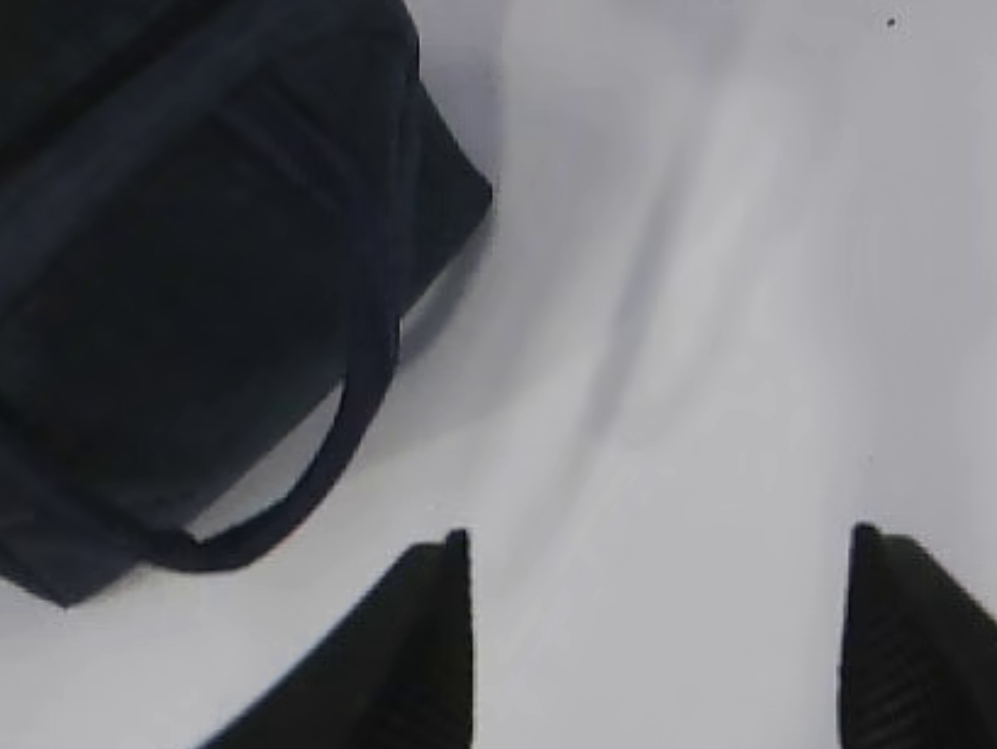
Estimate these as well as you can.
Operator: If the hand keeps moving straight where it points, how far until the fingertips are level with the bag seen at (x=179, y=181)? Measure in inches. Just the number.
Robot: 9.1
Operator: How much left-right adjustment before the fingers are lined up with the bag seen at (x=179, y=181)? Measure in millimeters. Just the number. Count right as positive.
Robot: -128
